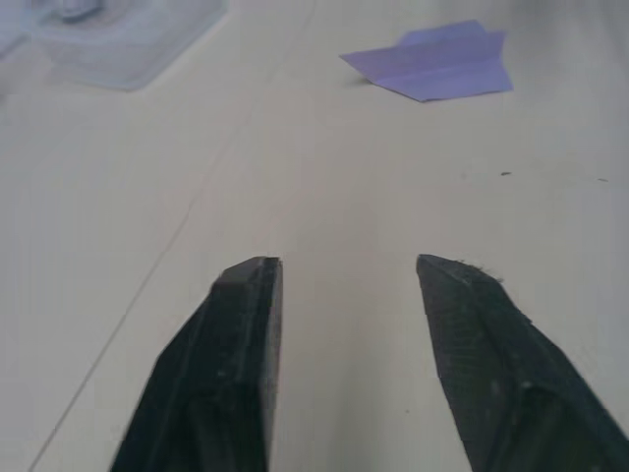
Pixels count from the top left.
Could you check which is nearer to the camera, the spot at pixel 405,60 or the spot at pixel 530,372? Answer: spot at pixel 530,372
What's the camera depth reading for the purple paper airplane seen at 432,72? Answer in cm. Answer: 33.8
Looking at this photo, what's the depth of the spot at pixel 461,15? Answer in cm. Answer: 38.8
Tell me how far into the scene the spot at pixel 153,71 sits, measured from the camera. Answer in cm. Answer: 42.9
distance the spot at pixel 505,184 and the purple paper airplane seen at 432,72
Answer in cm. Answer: 13.7
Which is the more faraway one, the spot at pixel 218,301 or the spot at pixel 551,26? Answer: spot at pixel 551,26
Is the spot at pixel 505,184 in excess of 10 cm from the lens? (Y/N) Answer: Y
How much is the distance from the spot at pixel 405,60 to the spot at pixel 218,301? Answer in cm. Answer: 34.0
